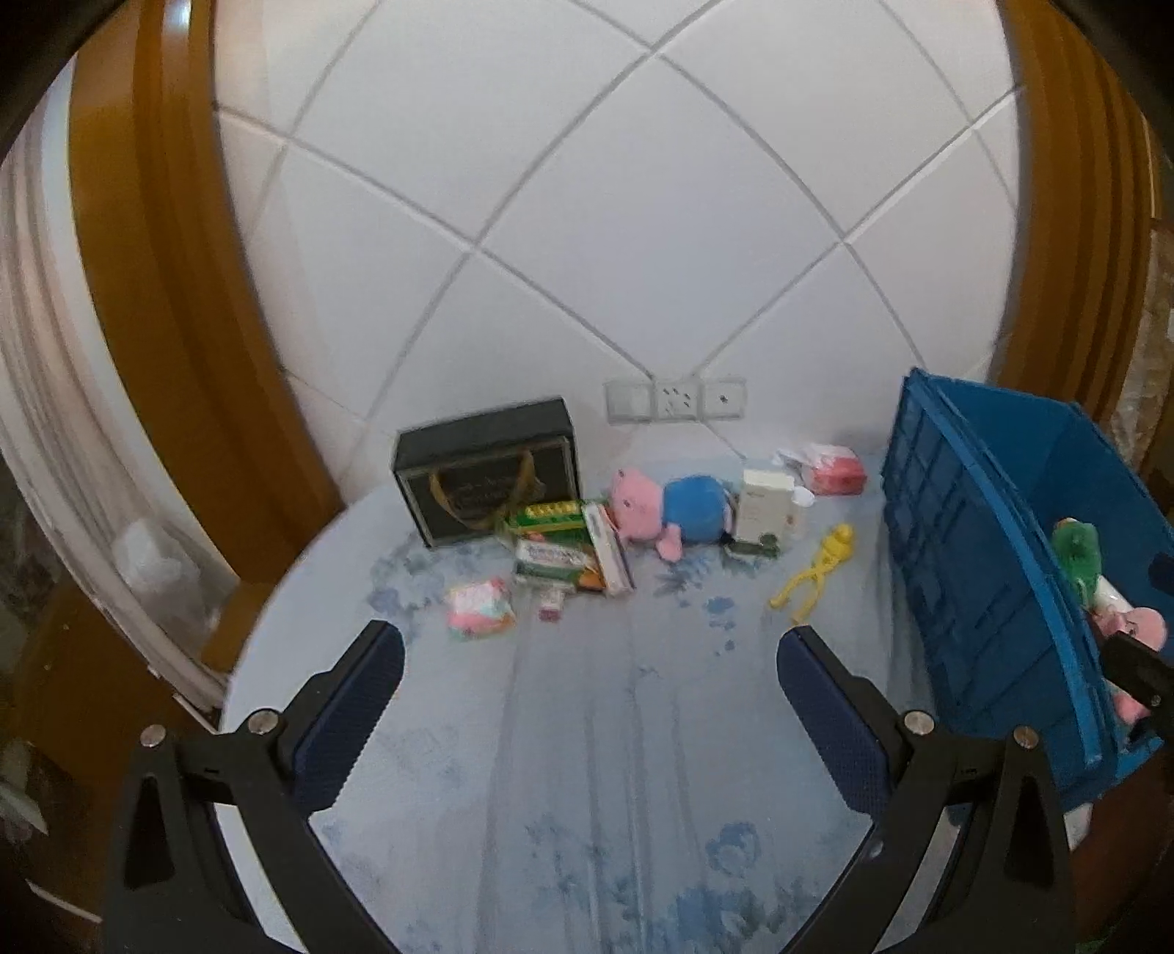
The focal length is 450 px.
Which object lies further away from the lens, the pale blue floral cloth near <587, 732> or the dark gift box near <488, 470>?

dark gift box

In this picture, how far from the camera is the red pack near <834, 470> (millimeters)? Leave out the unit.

725

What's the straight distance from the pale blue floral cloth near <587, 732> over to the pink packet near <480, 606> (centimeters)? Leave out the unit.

22.4

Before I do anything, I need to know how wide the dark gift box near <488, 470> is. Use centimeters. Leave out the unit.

18.8

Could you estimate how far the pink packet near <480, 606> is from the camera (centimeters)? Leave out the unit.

59.7

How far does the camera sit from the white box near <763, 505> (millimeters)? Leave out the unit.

605

